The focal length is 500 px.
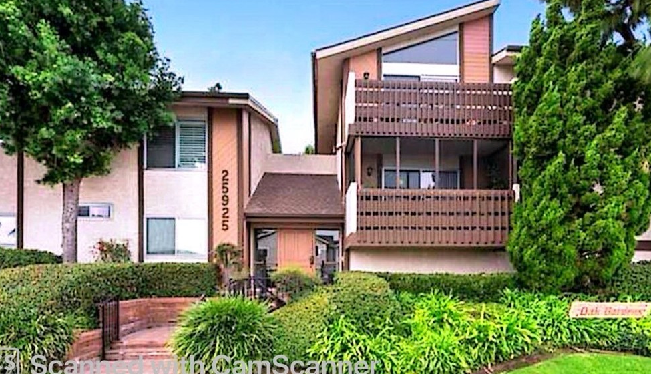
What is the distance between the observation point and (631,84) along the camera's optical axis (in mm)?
10786

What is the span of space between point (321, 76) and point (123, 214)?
7171mm

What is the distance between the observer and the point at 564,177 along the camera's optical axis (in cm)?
1053

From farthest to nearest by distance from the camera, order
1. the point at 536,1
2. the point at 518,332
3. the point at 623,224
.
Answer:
the point at 536,1 → the point at 623,224 → the point at 518,332

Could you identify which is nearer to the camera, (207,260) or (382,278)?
(382,278)

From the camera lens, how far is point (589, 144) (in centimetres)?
1039

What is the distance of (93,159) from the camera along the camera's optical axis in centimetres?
1328

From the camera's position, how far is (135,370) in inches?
350

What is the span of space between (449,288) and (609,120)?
5151 mm

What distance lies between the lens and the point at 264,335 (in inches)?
323

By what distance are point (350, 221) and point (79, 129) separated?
700cm

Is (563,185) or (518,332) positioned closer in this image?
(518,332)

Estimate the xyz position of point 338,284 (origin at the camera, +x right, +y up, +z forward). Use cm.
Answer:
(25, -191, 985)

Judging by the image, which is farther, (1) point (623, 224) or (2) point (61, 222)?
(2) point (61, 222)

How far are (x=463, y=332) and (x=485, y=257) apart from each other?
483 cm

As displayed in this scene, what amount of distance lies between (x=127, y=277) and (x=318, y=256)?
673 centimetres

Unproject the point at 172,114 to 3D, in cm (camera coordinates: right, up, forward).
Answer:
(-421, 200, 1395)

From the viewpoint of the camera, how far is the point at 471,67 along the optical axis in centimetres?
1413

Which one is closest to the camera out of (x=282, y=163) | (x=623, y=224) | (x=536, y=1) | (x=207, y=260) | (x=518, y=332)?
(x=518, y=332)

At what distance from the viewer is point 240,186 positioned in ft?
49.2

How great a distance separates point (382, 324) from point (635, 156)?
659 centimetres

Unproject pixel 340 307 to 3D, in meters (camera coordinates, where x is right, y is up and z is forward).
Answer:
(0.26, -2.09, 8.66)

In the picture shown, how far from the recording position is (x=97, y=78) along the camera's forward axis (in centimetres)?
1178
